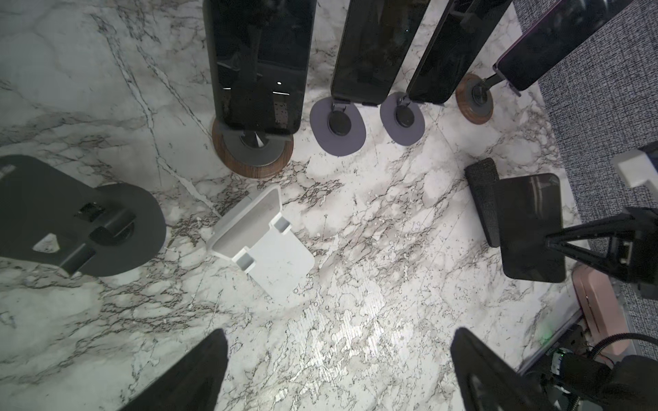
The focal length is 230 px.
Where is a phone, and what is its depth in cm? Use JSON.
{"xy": [382, 23], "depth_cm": 21.3}
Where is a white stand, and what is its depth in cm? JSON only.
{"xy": [275, 247], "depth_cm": 27.4}
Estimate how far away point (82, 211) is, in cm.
17.1
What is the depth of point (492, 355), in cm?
7.7
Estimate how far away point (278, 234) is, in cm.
27.6
